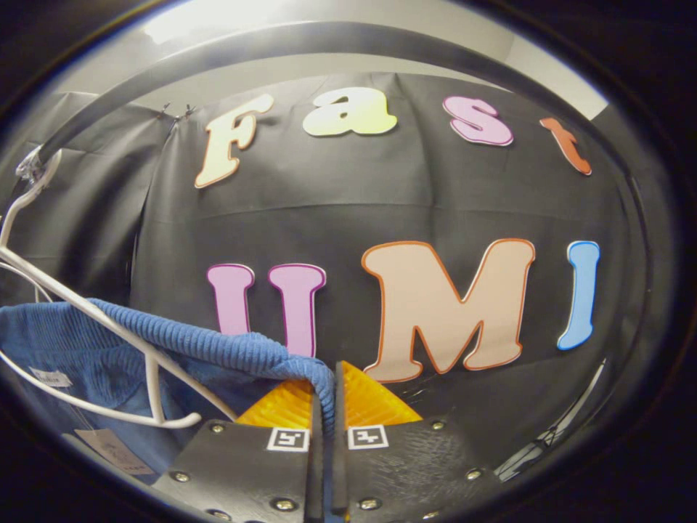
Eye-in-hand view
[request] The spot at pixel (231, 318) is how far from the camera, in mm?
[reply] 453 millimetres.
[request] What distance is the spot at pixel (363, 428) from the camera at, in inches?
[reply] 2.5 inches.
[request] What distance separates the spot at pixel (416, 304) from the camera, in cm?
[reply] 37.6 centimetres.
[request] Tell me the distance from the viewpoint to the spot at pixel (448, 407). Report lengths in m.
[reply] 0.360 metres.
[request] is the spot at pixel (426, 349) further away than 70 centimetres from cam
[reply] Nope.
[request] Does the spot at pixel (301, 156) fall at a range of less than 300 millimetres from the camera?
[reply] Nope.
